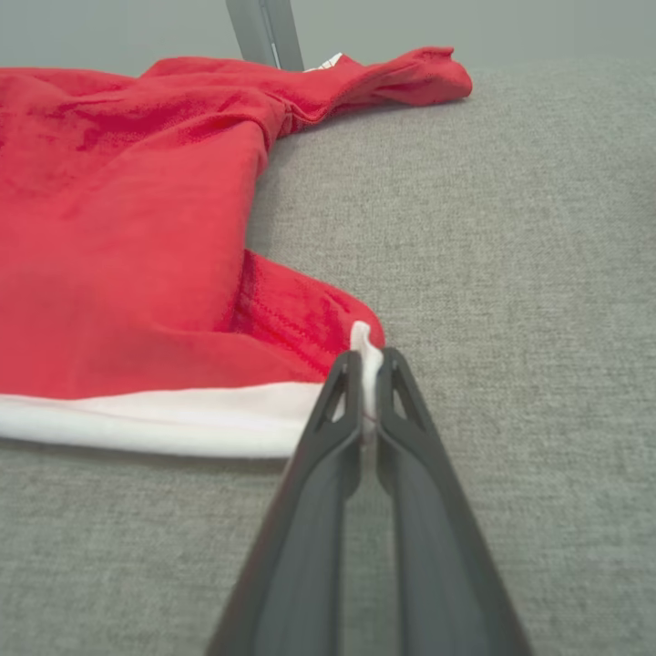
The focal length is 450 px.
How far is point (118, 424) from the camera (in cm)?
11.6
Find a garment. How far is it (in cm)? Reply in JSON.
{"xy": [44, 274], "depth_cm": 14.5}
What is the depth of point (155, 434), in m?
0.113
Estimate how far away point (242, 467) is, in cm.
11.0
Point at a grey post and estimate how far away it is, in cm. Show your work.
Position in the image: (266, 32)
Opposite edges: (238, 41), (295, 28)
Apparent size = sqrt((295 - 238)^2 + (41 - 28)^2) = 58 px
True size: about 7.2 cm
Distance = focal length * true size / apparent size = 450 * 7.2 / 58 = 55.9 cm
